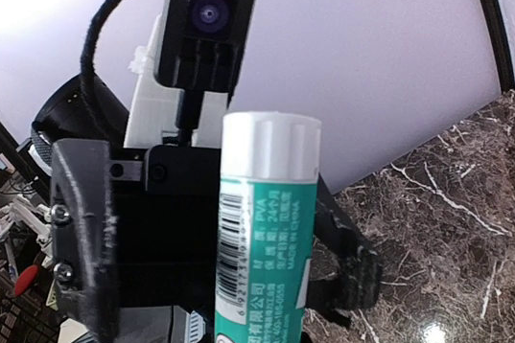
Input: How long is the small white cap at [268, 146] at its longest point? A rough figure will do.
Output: 22 millimetres
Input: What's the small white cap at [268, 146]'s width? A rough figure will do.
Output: 15 millimetres
